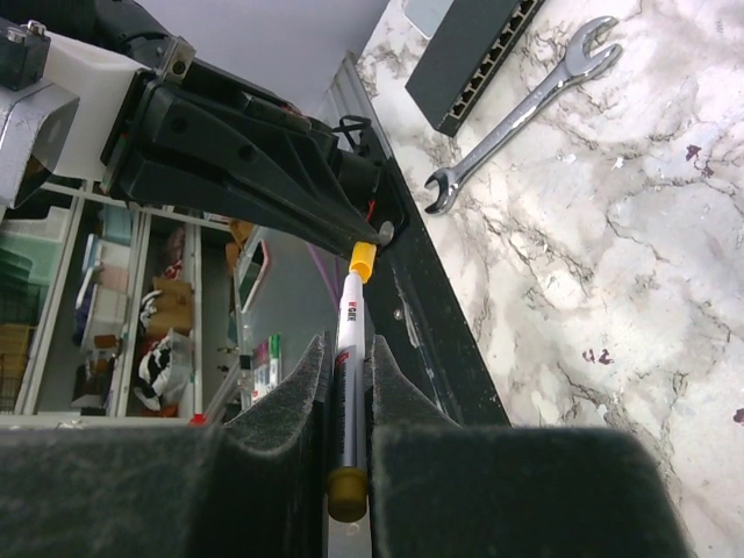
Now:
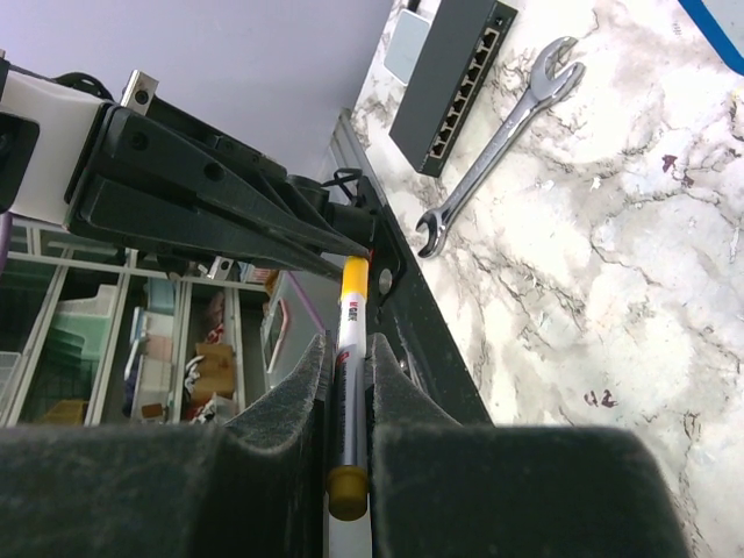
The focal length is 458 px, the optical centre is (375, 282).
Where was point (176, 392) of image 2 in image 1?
[130, 324]
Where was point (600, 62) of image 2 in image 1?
[638, 47]
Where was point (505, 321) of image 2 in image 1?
[511, 281]
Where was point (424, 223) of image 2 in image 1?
[435, 181]
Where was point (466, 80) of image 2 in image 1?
[497, 44]
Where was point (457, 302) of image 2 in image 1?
[462, 259]
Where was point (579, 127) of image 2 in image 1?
[608, 107]
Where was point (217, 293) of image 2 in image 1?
[177, 228]
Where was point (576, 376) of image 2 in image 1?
[576, 335]
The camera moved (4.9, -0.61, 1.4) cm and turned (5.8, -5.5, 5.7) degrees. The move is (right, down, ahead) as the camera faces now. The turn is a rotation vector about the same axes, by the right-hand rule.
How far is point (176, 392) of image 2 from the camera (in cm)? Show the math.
Same point in image 1: (130, 324)
Lens distortion: small
Corrected for the turn = (130, 324) rotated by (-5.8, 5.5, -5.7) degrees = (188, 390)
Shift in x = 188 - 176 = 12 px
Pixels from centre = 188 - 375 = -187 px
Depth = (focal length * move right - pixels from centre * move ahead) / shift = (458 * 4.9 - (-187) * 1.4) / 12 = (2244.2 - (-261.8)) / 12 = 2506 / 12 = 208.8 cm
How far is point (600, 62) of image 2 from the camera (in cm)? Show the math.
Same point in image 1: (638, 47)
Lens distortion: small
Corrected for the turn = (638, 47) rotated by (-5.8, 5.5, -5.7) degrees = (662, 64)
Shift in x = 662 - 600 = 62 px
Pixels from centre = 662 - 375 = 287 px
Depth = (focal length * move right - pixels from centre * move ahead) / shift = (458 * 4.9 - 287 * 1.4) / 62 = (2244.2 - 401.8) / 62 = 1842.4 / 62 = 29.7 cm
